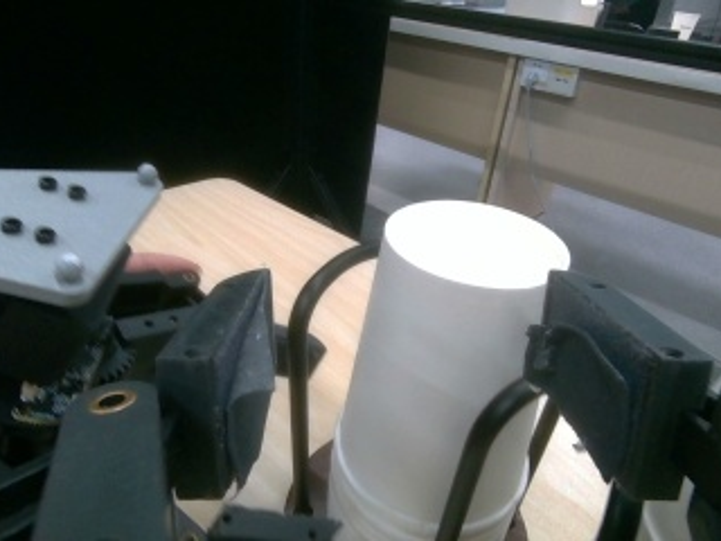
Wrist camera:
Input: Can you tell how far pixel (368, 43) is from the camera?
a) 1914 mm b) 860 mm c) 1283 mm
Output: c)
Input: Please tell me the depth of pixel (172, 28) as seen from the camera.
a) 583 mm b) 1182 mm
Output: b)
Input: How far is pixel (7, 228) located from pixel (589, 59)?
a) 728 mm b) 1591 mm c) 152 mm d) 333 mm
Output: b)
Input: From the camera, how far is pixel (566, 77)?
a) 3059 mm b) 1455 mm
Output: b)
